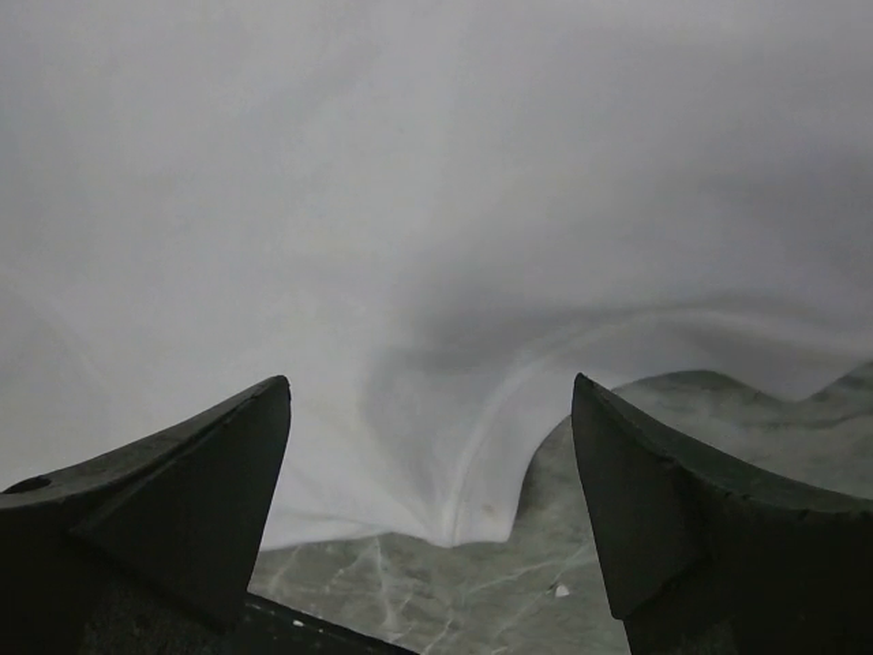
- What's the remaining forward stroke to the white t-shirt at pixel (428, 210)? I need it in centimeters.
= 7.2
